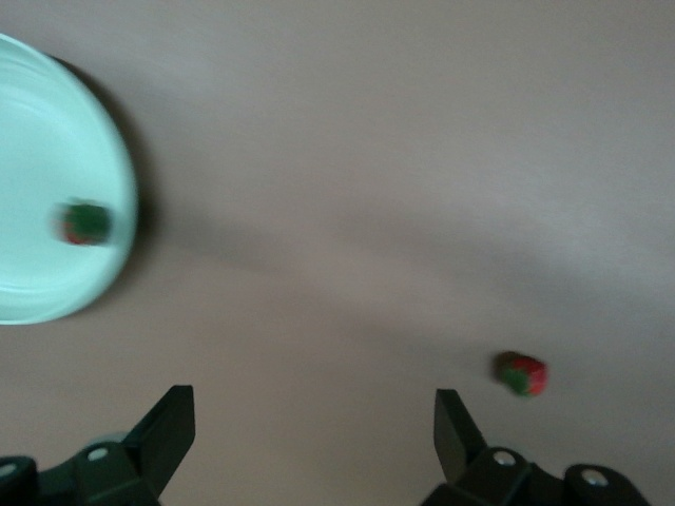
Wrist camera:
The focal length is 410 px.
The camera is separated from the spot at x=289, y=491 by 35.9 cm.
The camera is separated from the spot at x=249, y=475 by 35.4 cm.
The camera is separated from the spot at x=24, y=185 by 29.0 cm.
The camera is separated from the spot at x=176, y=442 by 13.6 cm.
